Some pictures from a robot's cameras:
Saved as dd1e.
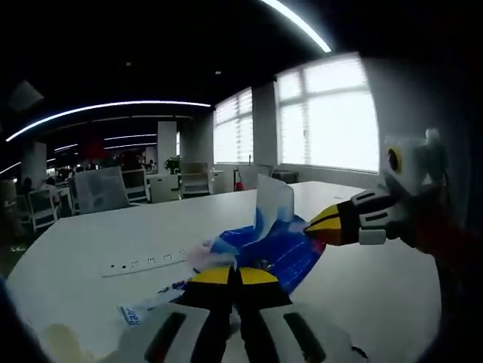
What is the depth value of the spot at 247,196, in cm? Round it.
From where the picture was taken, the spot at 247,196 is about 97cm away.
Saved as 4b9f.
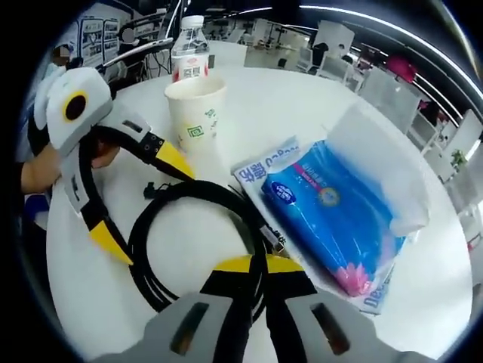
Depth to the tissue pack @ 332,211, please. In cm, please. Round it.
The tissue pack @ 332,211 lies at roughly 12cm from the camera.
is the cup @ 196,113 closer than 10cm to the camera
Nope.
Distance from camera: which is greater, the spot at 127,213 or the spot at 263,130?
Comparing how far the spot at 127,213 and the spot at 263,130 are from the camera, the farther is the spot at 263,130.
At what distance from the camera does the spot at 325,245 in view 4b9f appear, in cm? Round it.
The spot at 325,245 in view 4b9f is at a depth of 11cm.
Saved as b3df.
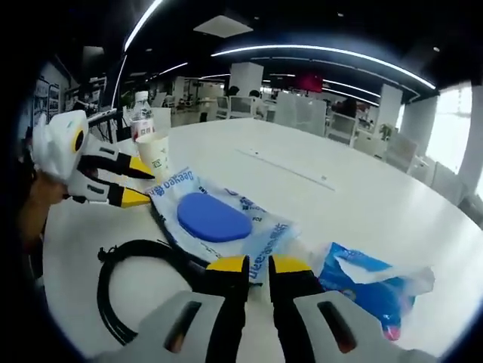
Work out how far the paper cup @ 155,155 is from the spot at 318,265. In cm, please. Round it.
The segment joining the paper cup @ 155,155 and the spot at 318,265 has a length of 31cm.
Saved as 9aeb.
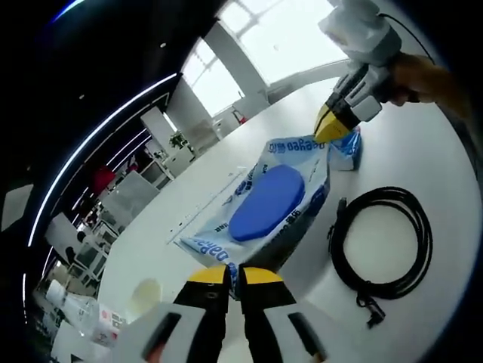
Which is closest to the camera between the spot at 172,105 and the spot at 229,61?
Comparing the spot at 172,105 with the spot at 229,61, the nearer to the camera is the spot at 229,61.
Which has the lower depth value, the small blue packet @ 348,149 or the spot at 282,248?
The small blue packet @ 348,149 and the spot at 282,248 differ in depth, and the closer of them is the spot at 282,248.
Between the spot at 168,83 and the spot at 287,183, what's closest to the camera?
Between the spot at 287,183 and the spot at 168,83, the nearer to the camera turns out to be the spot at 287,183.
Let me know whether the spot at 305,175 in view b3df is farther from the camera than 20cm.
Yep.
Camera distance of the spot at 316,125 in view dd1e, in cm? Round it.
The camera sees the spot at 316,125 in view dd1e at a depth of 205cm.
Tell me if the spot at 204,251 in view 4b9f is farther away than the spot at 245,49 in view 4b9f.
Nope.
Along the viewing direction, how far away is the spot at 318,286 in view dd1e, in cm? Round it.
The z-distance from the camera to the spot at 318,286 in view dd1e is 23cm.
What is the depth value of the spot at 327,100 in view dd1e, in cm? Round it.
Relative to the camera, the spot at 327,100 in view dd1e sits at a depth of 179cm.
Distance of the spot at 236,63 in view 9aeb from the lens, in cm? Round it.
Measured from the camera, the spot at 236,63 in view 9aeb is 225cm away.
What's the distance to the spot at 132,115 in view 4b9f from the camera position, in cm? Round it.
The spot at 132,115 in view 4b9f has a depth from the camera of 12cm.
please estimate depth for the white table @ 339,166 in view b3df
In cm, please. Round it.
The estimated depth of the white table @ 339,166 in view b3df from the camera is 46cm.
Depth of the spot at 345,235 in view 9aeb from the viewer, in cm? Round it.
The camera depth at the spot at 345,235 in view 9aeb is 15cm.
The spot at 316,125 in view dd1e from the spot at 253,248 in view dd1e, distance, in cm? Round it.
The vector from the spot at 316,125 in view dd1e to the spot at 253,248 in view dd1e has a length of 247cm.
